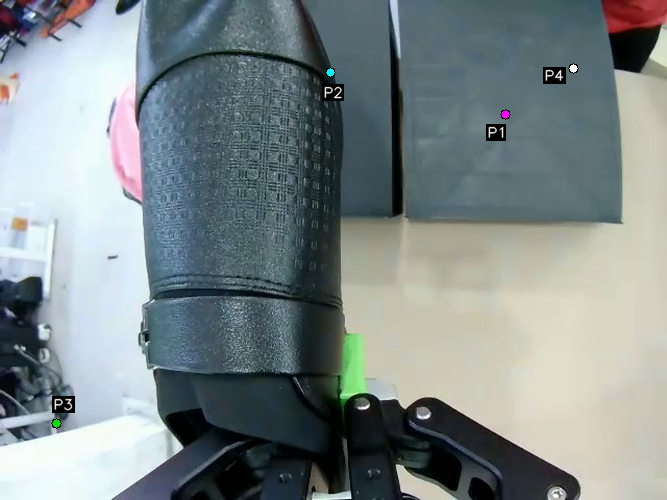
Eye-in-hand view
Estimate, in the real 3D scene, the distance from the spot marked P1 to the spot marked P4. 0.088 meters.
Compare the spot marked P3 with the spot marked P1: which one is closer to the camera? The spot marked P1.
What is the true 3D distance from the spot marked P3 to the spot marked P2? 2.795 meters.
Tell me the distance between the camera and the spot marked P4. 0.274 meters.
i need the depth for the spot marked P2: 0.117 meters.
